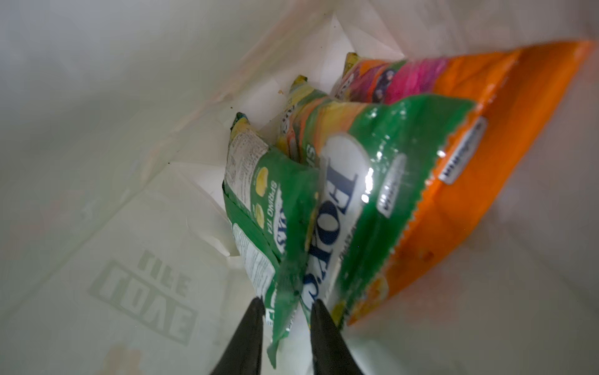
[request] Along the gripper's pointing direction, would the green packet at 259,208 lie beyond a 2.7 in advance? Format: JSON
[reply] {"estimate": false}
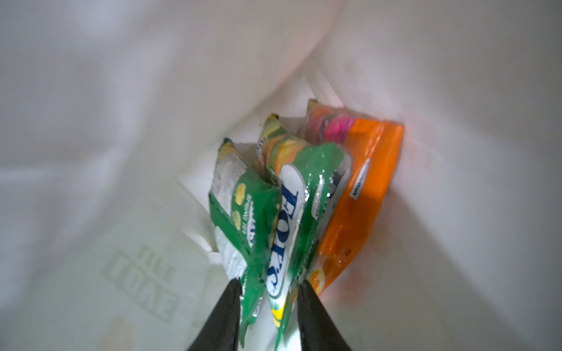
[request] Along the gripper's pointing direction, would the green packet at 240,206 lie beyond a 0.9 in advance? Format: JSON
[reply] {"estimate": true}
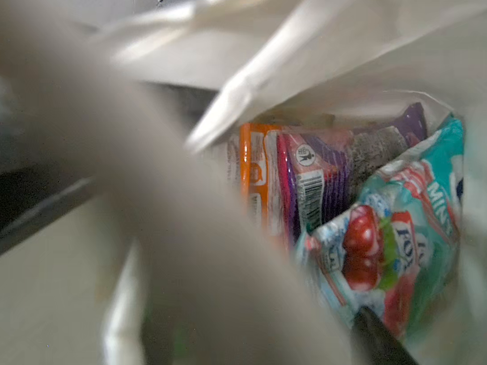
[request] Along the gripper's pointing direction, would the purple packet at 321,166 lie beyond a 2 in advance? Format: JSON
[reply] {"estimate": true}
